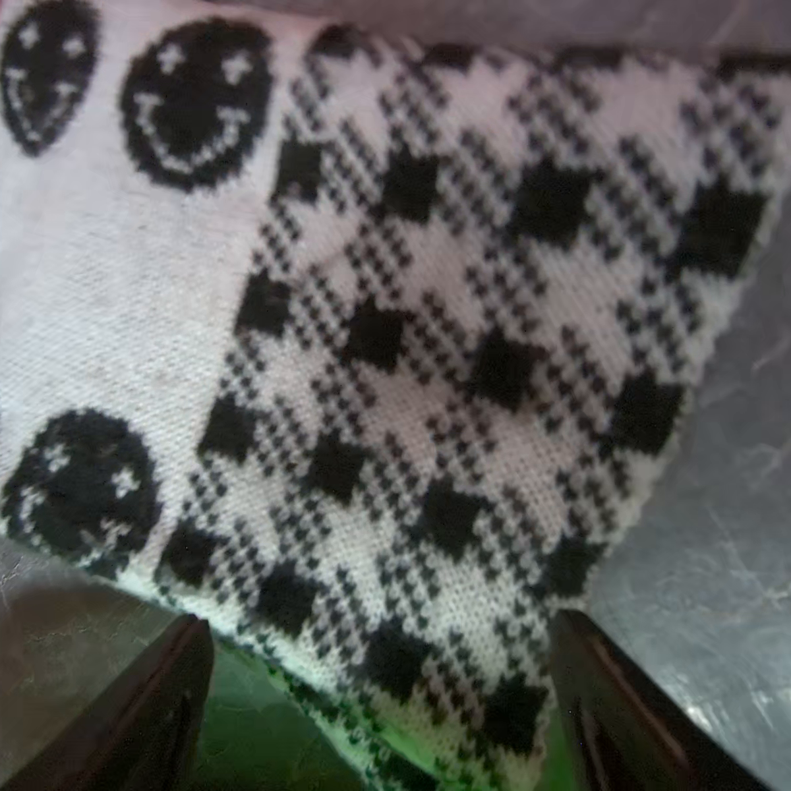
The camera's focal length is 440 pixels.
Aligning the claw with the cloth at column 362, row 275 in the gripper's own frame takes 0.01 m left and 0.05 m up.
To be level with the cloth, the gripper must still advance 0.08 m.
